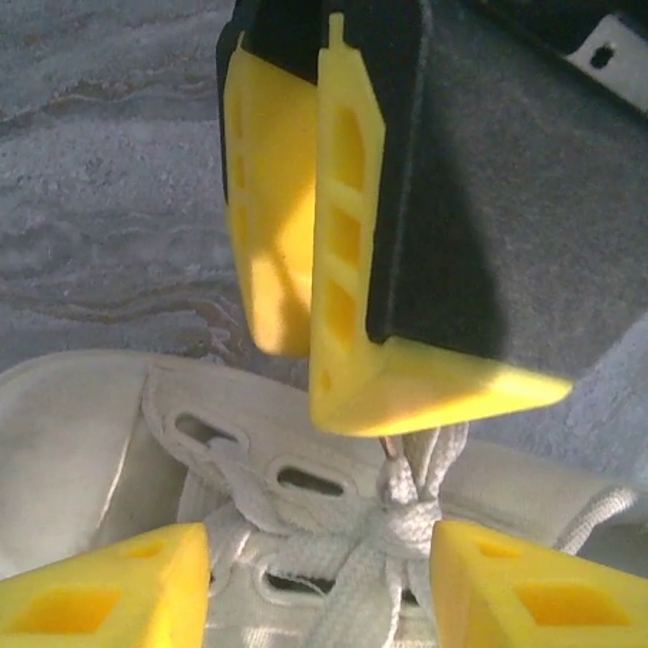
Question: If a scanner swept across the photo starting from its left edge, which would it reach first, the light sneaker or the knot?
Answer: the light sneaker

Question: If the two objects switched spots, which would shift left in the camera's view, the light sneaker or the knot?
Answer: the knot

